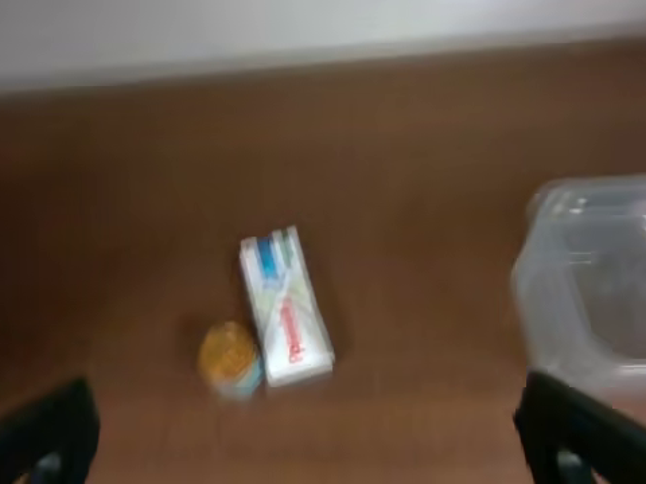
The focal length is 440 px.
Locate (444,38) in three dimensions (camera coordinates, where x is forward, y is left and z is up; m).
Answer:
(0.552, -0.153, 0.257)

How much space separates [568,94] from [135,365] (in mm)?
538

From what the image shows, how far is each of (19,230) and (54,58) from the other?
0.258 meters

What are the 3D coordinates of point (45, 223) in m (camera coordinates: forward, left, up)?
(0.460, 0.299, 0.020)

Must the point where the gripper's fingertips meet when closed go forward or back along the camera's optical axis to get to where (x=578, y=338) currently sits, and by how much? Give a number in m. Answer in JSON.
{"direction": "forward", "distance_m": 0.164}

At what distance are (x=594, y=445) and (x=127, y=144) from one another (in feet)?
1.793

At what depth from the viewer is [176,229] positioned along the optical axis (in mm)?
444

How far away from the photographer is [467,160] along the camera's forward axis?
46.3cm

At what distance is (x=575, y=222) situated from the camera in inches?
13.20

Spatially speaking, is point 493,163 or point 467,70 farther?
point 467,70

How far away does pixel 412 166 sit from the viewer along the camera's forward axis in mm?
464

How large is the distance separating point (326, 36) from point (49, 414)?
55.5 centimetres

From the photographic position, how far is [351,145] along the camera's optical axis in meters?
0.487

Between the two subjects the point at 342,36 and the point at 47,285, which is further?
the point at 342,36

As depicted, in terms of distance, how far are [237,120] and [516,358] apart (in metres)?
0.392

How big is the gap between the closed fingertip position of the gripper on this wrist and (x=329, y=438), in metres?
0.260

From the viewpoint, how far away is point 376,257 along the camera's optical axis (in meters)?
0.409

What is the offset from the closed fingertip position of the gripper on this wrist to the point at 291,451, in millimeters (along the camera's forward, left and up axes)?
(230, 21, -123)

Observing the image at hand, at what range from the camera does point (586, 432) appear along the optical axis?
0.074 m

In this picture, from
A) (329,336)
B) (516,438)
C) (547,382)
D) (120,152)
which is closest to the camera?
(547,382)

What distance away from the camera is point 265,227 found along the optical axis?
435 mm

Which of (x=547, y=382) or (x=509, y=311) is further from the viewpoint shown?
(x=509, y=311)

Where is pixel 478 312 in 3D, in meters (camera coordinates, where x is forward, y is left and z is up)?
(0.373, -0.131, -0.060)

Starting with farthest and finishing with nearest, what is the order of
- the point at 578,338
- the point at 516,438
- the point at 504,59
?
the point at 504,59, the point at 516,438, the point at 578,338

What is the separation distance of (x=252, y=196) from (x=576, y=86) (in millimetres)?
395

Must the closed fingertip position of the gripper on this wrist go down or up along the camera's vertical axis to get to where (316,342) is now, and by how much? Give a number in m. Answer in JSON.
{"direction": "down", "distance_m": 0.044}

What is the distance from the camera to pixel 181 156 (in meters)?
0.498
